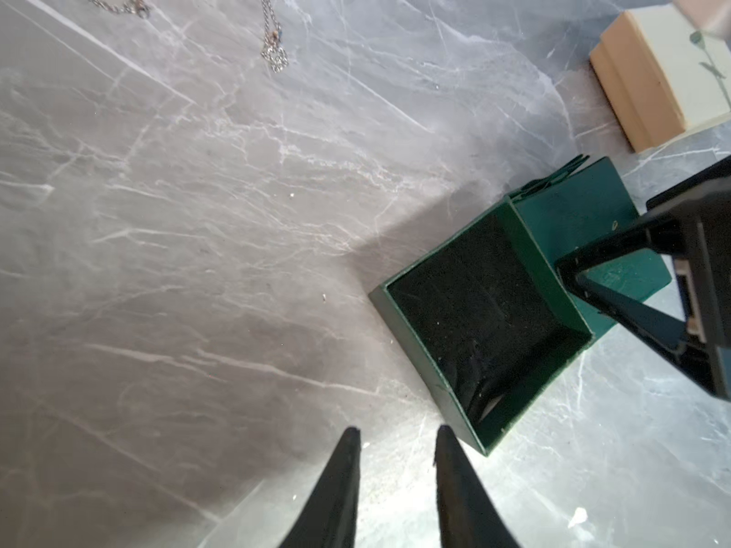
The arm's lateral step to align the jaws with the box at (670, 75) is 17.9 cm to the right.
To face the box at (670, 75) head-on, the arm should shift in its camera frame up.
